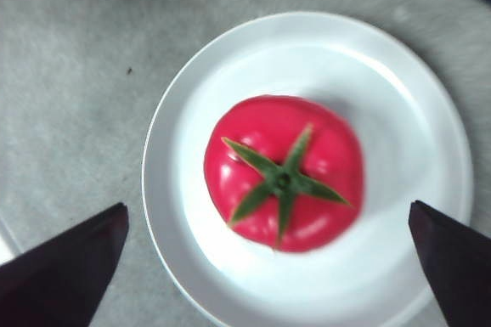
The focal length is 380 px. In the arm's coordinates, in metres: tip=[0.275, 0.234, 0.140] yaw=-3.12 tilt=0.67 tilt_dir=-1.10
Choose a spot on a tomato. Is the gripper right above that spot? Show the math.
Tomato: at (285, 172)
Where the gripper would land: (305, 212)
Error right in the image ≈ -0.007 m
Error up in the image ≈ 0.016 m
Image right, in the arm's axes = (cos(yaw), sin(yaw)) = (cos(-3.12), sin(-3.12)) = (-1.000, -0.022)
Image up, in the arm's axes = (-sin(yaw), cos(yaw)) = (0.022, -1.000)
Move = error right × image right + error up × image up = -0.007 × (-1.000, -0.022) + 0.016 × (0.022, -1.000) = (0.007, -0.016) m
New position = tip + move = (0.275, 0.234) + (0.007, -0.016) = (0.282, 0.218) m
Length of the move = √(0.007² + (-0.016)²) = 0.017 m
Lined up (within 0.02 m)? 0.017 < 0.02, so yes
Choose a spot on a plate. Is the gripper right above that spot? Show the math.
Plate: at (164, 140)
Where the gripper would land: (305, 212)
Error right in the image ≈ -0.102 m
Error up in the image ≈ 0.043 m
Image right, in the arm's axes = (cos(yaw), sin(yaw)) = (cos(-3.12), sin(-3.12)) = (-1.000, -0.022)
Image up, in the arm's axes = (-sin(yaw), cos(yaw)) = (0.022, -1.000)
Move = error right × image right + error up × image up = -0.102 × (-1.000, -0.022) + 0.043 × (0.022, -1.000) = (0.103, -0.041) m
New position = tip + move = (0.275, 0.234) + (0.103, -0.041) = (0.378, 0.193) m
Length of the move = √(0.103² + (-0.041)²) = 0.111 m
Lined up (within 0.02 m)? 0.111 ≥ 0.02, so no
